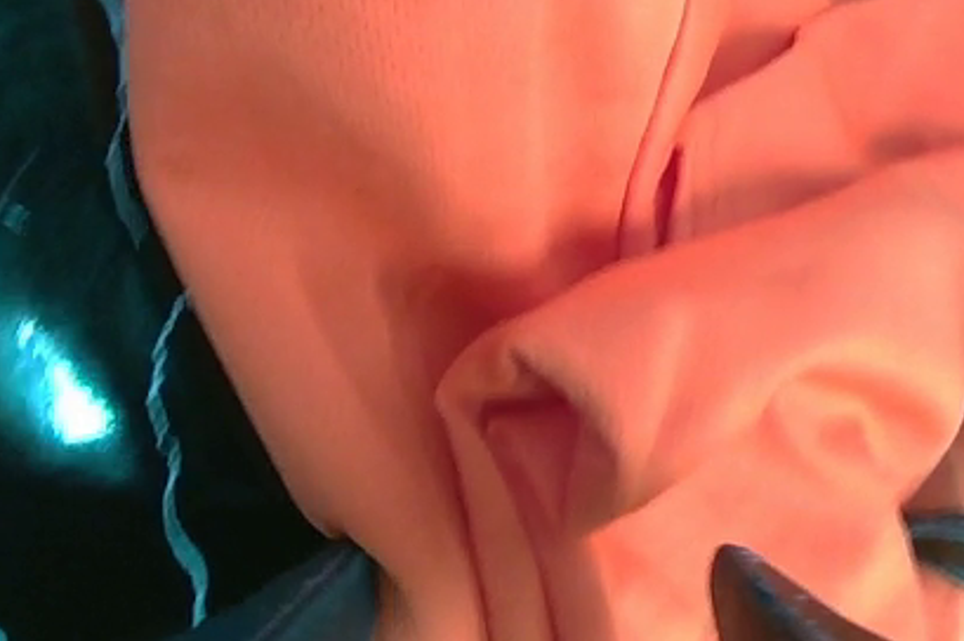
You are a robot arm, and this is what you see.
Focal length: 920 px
In this image, is the orange cloth at [604, 210] less than 3 inches from the tips of the fingers? Yes or no?
yes
